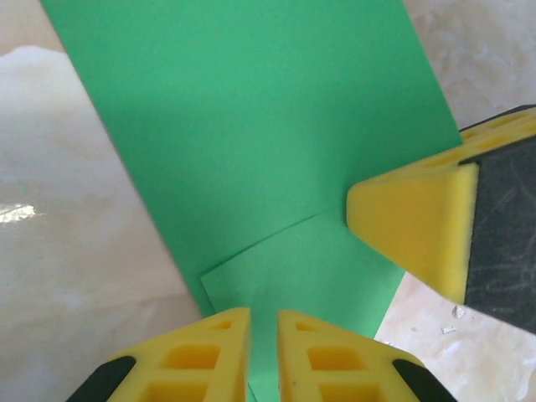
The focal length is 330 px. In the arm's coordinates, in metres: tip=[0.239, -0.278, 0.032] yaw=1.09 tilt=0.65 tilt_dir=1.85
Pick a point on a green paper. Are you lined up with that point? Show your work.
Green paper: at (315, 270)
Where the gripper would land if lowered straight down: (238, 305)
Gap right in the image ≈ 0.028 m
Gap up in the image ≈ 0.010 m
Image right, in the arm's axes = (cos(yaw), sin(yaw)) = (cos(1.09), sin(1.09)) = (0.462, 0.887)
Image up, in the arm's axes = (-sin(yaw), cos(yaw)) = (-0.887, 0.462)
Move = gap right × image right + gap up × image up = 0.028 × (0.462, 0.887) + 0.010 × (-0.887, 0.462) = (0.004, 0.029) m
New position = tip + move = (0.239, -0.278) + (0.004, 0.029) = (0.243, -0.249) m
Distance to move = √(0.004² + 0.029²) = 0.029 m
Lined up (within 0.02 m)? 0.029 ≥ 0.02, so no
